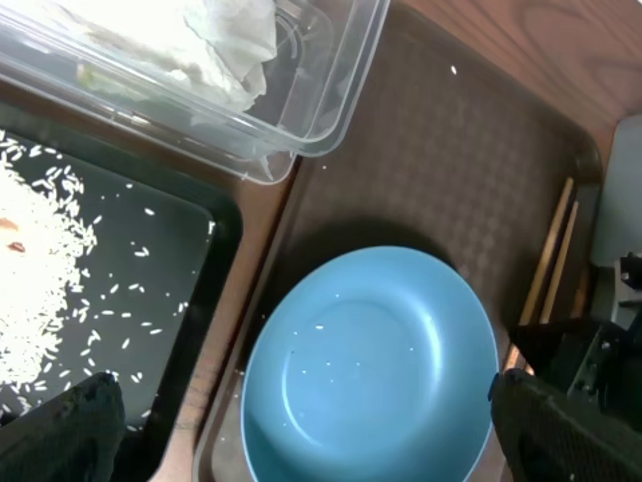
1. Estimate the distance between the camera and pixel <56, 374>. [centimeters] Roughly is fine. Return JSON.
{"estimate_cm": 25}
2. Please tell me the depth of pixel <66, 248> as seen from the camera. [centimeters] Roughly is fine. Return JSON.
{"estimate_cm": 26}
3. I'd like the distance from the camera to pixel <262, 39>. [centimeters] Roughly is fine. Return JSON.
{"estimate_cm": 29}
4. Is the distance from the camera to pixel <83, 75> greater than the distance to pixel <199, 413>? Return JSON.
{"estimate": false}
5. Judging from the image, how far is pixel <333, 142> from pixel <199, 413>, in centimeters? Roughly is fine. Return JSON.
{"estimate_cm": 21}
6. the depth at pixel <451, 280>, in centimeters? Roughly is fine. Return JSON.
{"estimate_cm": 32}
7. Let me know the depth of pixel <333, 142>. [centimeters] Roughly is fine. Return JSON.
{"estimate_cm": 30}
